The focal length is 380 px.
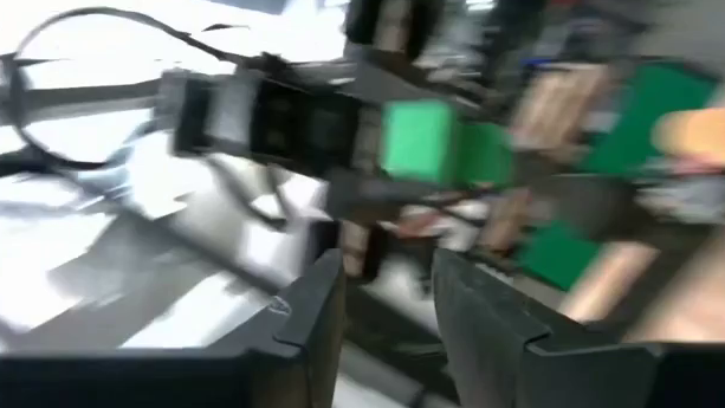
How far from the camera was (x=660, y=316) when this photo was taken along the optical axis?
487 millimetres

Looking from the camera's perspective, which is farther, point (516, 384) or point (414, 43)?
point (414, 43)

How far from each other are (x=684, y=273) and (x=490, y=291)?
0.56 metres

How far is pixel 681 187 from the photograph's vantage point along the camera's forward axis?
1.545 feet

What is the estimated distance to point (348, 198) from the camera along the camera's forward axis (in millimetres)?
206

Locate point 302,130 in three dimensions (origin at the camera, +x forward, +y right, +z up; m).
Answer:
(0.219, -0.034, 0.042)

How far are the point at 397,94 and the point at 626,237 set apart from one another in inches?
16.62

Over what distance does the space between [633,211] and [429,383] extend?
379mm

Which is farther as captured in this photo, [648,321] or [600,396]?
[648,321]

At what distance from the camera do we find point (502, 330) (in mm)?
66

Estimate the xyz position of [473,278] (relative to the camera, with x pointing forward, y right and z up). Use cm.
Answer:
(8.5, 2.5, -1.6)

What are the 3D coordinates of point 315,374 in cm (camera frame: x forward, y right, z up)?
(6.4, -0.8, -2.8)

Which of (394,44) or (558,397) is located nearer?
(558,397)

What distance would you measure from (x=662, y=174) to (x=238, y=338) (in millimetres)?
570

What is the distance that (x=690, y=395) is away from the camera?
0.123 feet

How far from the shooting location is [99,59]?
1.15 m

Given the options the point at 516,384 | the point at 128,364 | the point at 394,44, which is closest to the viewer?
the point at 128,364

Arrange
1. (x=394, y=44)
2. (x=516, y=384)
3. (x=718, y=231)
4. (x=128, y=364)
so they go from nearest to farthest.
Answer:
(x=128, y=364), (x=516, y=384), (x=394, y=44), (x=718, y=231)

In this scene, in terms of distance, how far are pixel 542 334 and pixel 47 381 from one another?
6.4 centimetres

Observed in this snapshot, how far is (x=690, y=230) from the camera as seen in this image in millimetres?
474

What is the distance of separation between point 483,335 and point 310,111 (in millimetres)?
172

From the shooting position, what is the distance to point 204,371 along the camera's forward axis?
0.04 meters

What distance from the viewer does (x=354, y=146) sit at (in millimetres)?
217
